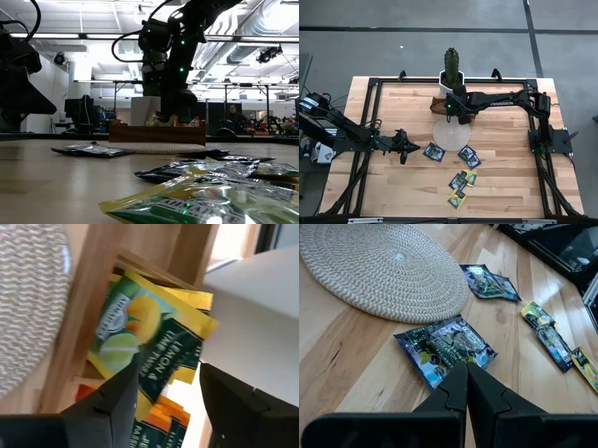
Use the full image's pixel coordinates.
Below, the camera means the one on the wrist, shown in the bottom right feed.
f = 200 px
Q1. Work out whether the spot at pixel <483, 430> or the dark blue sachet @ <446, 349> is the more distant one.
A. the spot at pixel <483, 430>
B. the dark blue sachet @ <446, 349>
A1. B. the dark blue sachet @ <446, 349>

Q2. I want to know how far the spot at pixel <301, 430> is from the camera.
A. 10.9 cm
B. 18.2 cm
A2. A. 10.9 cm

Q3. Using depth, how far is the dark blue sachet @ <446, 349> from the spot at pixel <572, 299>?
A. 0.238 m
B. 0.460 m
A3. B. 0.460 m

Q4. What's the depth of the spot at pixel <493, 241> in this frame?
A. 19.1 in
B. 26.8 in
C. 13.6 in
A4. A. 19.1 in

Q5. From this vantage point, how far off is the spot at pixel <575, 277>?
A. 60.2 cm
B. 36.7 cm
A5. A. 60.2 cm

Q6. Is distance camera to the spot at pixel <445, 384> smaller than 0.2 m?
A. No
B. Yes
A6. B. Yes

